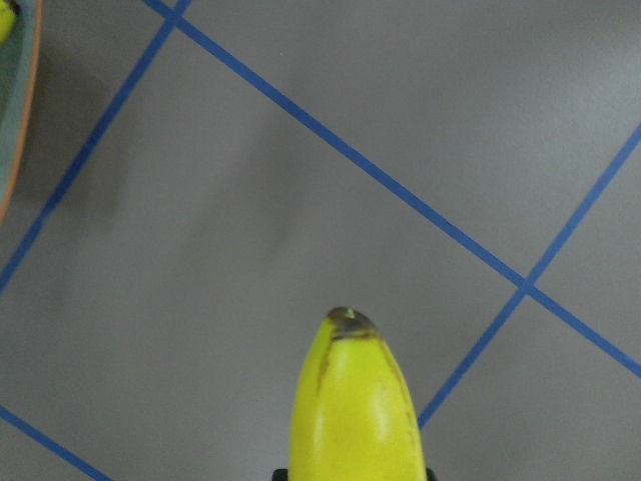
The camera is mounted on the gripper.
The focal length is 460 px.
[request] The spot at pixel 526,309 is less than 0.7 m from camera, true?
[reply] yep
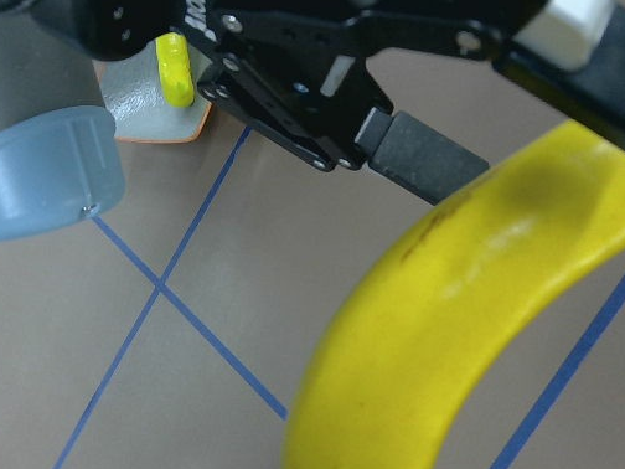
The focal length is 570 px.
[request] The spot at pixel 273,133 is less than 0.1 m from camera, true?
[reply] nope
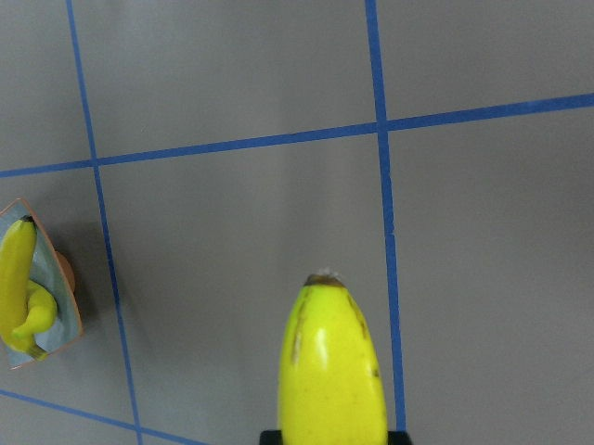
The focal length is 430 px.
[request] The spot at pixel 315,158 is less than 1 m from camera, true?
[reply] yep
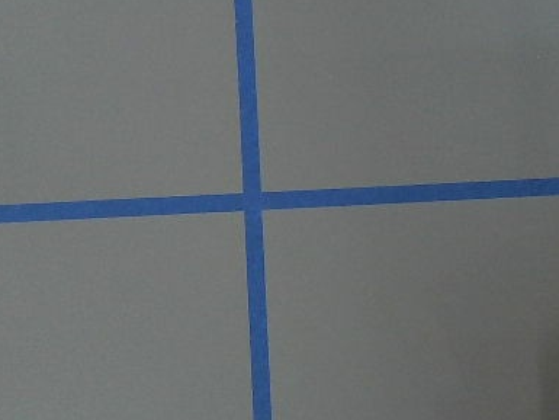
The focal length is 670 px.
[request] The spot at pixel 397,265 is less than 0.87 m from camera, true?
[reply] yep
